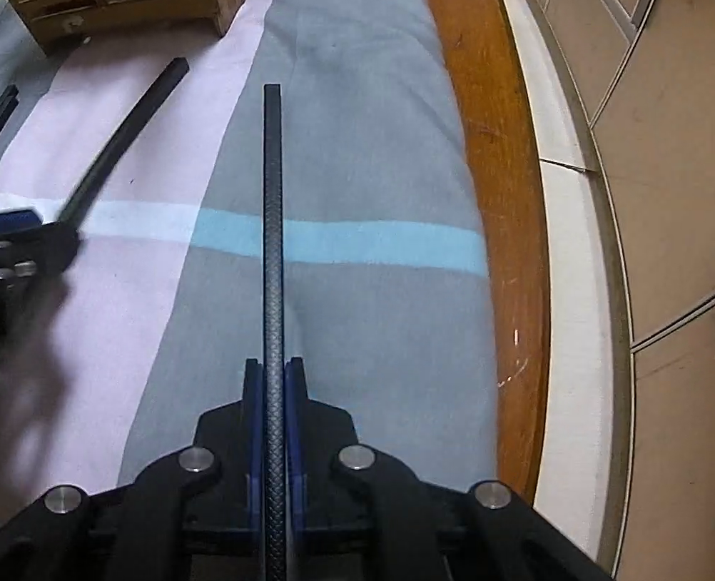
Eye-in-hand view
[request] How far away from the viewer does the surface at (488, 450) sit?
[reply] ~11.2 cm.
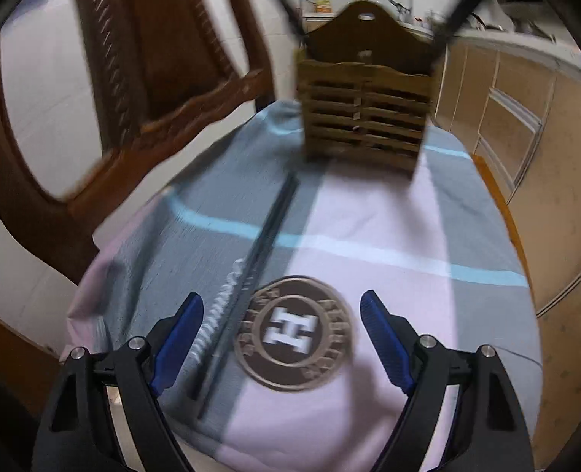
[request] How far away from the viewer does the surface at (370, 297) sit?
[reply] ~10.9 cm.
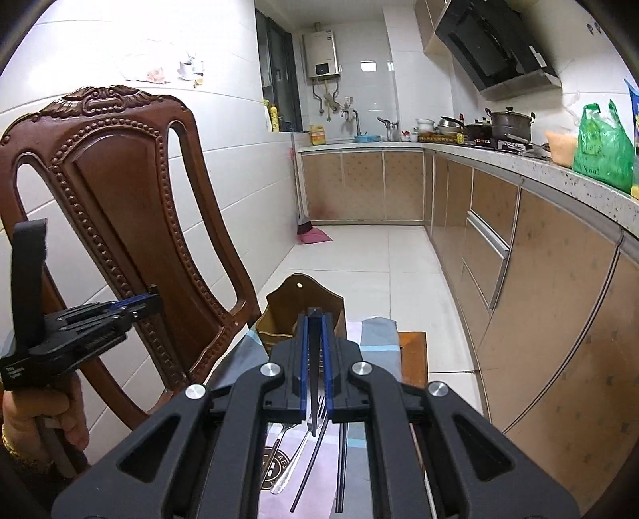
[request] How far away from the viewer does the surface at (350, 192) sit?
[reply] ~224.0 cm.
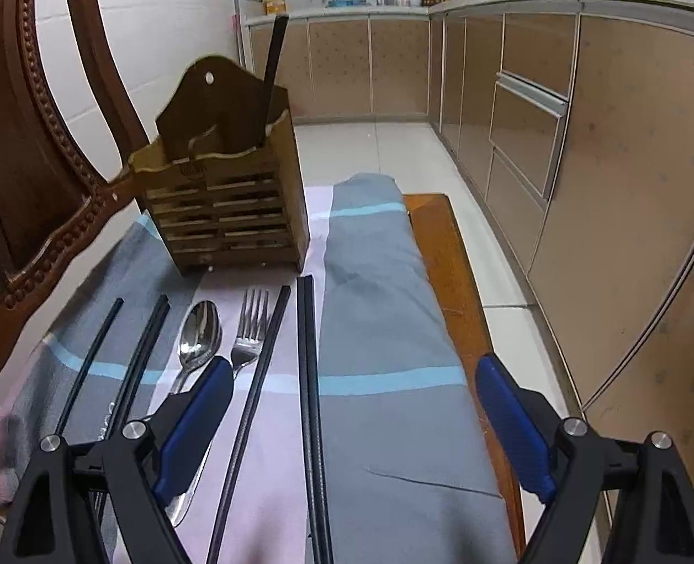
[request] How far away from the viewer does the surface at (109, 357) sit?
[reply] ~25.4 cm.
